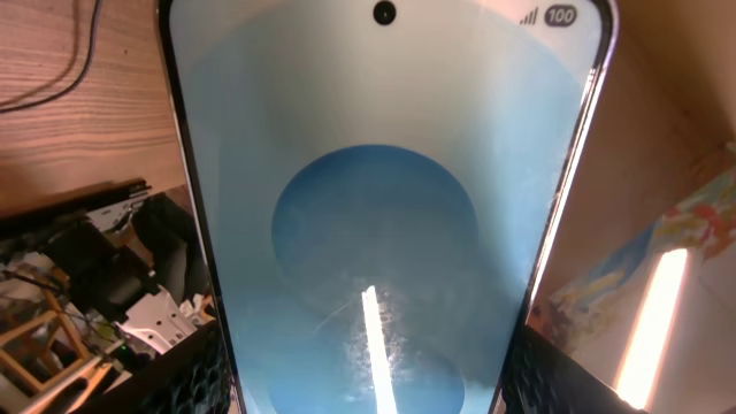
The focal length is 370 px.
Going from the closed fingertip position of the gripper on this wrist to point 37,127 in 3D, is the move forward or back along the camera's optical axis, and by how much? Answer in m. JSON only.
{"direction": "forward", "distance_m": 0.261}

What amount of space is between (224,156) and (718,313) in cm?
363.2

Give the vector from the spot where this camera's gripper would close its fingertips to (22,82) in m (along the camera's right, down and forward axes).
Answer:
(-0.289, -0.139, 0.214)

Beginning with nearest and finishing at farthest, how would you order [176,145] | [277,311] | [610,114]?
[277,311]
[176,145]
[610,114]

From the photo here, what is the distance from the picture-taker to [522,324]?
0.09m

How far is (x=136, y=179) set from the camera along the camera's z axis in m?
0.58

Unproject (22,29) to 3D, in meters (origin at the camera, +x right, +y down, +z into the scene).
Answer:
(-0.259, -0.134, 0.277)

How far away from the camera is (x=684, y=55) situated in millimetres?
628

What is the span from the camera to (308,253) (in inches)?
3.07

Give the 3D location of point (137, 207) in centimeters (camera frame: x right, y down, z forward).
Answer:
(-38.2, -0.1, 61.2)

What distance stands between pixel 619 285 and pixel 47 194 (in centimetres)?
325.5

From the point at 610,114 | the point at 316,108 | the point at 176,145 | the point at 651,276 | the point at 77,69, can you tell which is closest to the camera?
the point at 316,108

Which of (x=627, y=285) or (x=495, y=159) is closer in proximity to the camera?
(x=495, y=159)

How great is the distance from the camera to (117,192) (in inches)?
21.90

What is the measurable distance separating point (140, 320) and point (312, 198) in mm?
497

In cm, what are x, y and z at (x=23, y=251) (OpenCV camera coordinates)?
(-41.3, 5.2, 44.1)

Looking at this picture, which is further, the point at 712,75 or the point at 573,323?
the point at 573,323

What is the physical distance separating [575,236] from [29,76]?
0.96 m

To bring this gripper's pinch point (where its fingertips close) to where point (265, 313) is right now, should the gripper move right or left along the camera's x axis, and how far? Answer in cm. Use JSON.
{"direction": "left", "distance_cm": 2.3}

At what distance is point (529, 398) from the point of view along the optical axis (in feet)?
0.26

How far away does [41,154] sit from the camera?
15.29 inches

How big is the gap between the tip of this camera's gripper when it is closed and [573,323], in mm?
3255

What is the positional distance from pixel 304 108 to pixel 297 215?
0.02m

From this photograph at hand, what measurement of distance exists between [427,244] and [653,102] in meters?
0.90

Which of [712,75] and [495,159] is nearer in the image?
[495,159]

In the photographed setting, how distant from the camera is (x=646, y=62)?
0.71 meters

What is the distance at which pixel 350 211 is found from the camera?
0.240 ft
